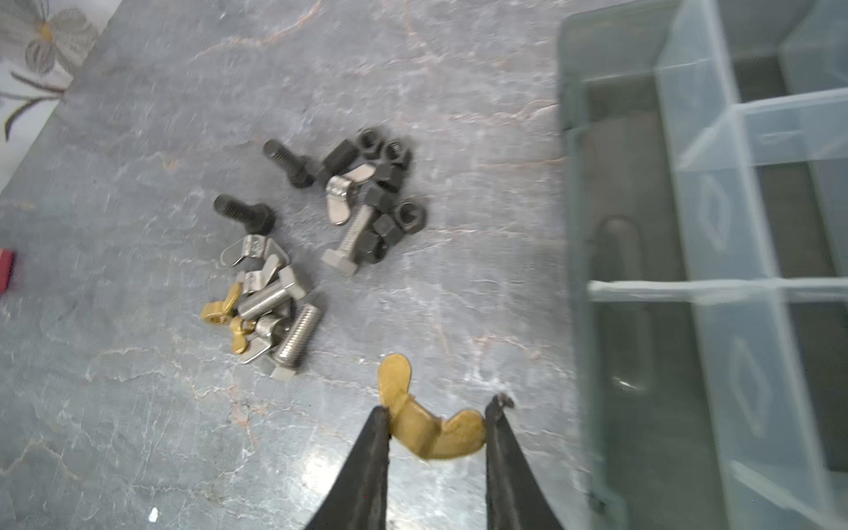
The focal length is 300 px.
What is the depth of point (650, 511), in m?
0.149
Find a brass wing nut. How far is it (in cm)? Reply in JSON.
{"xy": [431, 437], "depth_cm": 9.0}
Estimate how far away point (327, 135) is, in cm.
26.7
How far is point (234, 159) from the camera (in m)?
0.291
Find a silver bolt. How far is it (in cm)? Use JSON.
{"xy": [289, 352], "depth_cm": 20.8}
